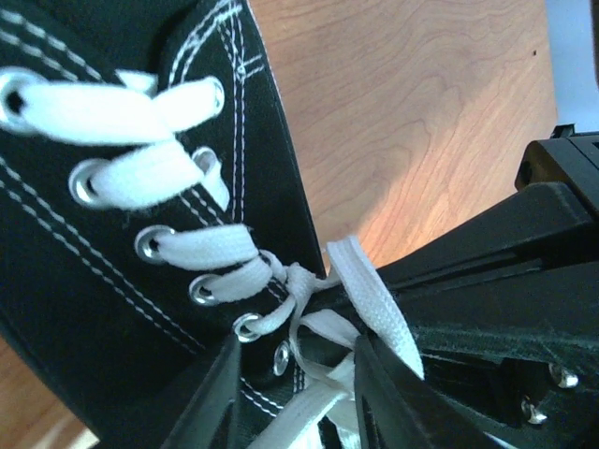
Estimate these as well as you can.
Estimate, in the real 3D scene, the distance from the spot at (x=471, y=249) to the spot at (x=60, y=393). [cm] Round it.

10

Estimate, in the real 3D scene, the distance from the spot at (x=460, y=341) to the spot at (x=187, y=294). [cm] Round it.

6

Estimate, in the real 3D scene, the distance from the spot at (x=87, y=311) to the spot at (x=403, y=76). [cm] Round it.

20

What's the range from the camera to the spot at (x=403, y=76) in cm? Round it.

21

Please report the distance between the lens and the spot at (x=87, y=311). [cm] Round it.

7

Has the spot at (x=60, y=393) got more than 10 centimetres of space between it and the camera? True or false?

False

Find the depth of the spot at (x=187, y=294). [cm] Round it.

8

